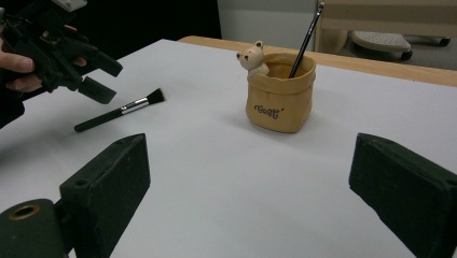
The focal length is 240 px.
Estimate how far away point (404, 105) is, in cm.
30.1
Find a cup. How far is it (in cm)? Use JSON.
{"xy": [280, 96], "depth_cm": 25.7}
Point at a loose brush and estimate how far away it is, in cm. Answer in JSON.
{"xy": [122, 111], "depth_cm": 38.0}
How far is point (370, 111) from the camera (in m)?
0.302
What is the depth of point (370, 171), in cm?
8.7
